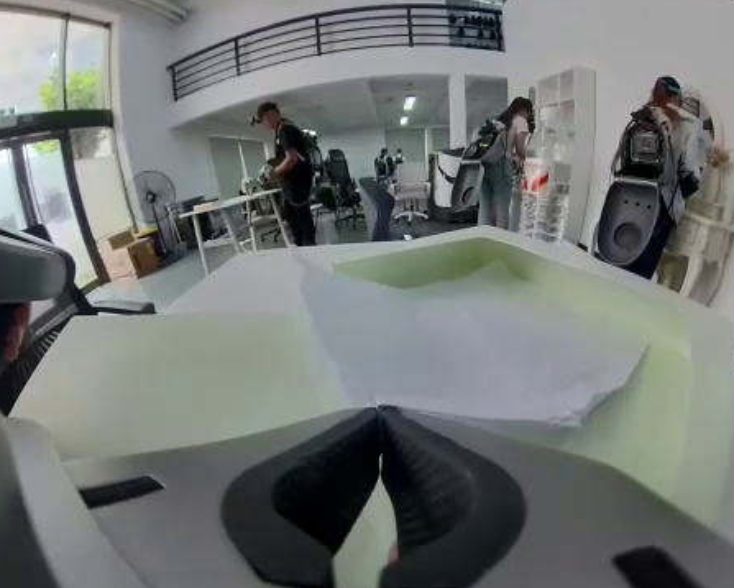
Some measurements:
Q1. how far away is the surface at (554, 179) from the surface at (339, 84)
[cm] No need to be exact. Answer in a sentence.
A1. The surface at (339, 84) and the surface at (554, 179) sit about 491 centimeters from each other.

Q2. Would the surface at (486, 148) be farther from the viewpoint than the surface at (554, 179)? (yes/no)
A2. Yes.

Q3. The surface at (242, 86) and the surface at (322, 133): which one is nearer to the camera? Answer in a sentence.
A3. Of the surface at (242, 86) and the surface at (322, 133), the shallower in depth is the surface at (242, 86).

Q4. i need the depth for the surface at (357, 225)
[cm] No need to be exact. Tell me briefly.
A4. The depth of the surface at (357, 225) is 418 centimeters.

